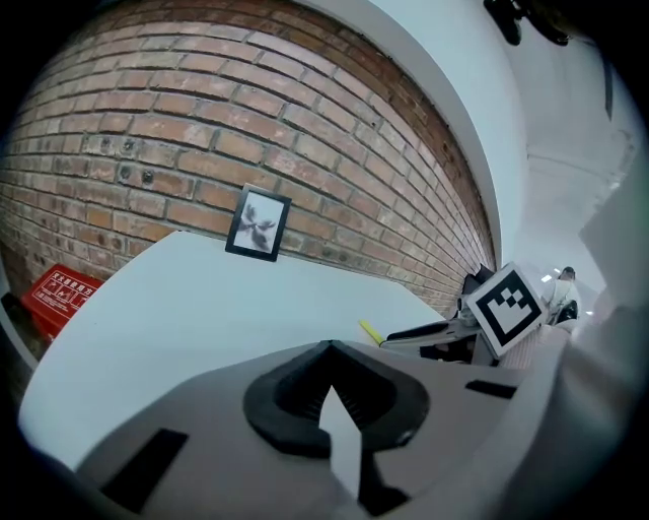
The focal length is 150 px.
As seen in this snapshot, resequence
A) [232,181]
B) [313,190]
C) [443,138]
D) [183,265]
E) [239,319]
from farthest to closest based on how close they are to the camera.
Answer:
[443,138], [313,190], [232,181], [183,265], [239,319]

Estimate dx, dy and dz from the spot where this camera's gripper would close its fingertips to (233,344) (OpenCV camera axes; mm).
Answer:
(-101, 31, 20)

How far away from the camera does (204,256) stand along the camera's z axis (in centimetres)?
23.4

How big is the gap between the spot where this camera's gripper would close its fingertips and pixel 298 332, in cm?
9.6

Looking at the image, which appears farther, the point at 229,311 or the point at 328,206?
the point at 328,206

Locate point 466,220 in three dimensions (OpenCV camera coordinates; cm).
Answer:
(86.4, -25.0, 72.6)

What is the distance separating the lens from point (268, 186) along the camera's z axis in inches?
12.48

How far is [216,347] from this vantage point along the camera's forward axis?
117mm

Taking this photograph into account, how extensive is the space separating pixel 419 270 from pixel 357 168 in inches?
22.87

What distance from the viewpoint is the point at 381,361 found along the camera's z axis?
0.232 ft

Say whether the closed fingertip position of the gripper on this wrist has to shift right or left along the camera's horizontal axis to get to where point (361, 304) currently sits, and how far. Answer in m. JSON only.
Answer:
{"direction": "right", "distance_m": 0.072}

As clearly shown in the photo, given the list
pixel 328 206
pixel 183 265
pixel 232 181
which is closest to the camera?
pixel 183 265

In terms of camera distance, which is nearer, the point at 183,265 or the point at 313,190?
the point at 183,265

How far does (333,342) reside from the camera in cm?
10.0

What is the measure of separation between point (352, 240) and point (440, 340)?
1.223 feet

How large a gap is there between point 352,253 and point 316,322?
309 mm

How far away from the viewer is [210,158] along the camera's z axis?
0.243 m

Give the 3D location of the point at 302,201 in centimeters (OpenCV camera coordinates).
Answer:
(-5.8, -14.9, 36.2)

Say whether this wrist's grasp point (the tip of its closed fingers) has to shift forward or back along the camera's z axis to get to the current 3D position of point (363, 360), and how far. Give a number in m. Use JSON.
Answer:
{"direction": "back", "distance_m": 0.035}

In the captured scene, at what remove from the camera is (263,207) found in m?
0.310

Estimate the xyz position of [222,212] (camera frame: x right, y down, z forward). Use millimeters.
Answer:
(-235, -111, 301)

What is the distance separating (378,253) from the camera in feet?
1.753

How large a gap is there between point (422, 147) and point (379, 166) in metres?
0.221

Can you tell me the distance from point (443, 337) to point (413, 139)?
0.579 m

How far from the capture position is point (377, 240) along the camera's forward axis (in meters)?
0.506

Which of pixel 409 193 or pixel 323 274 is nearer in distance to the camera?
pixel 323 274

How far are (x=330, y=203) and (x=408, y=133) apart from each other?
36.6 cm
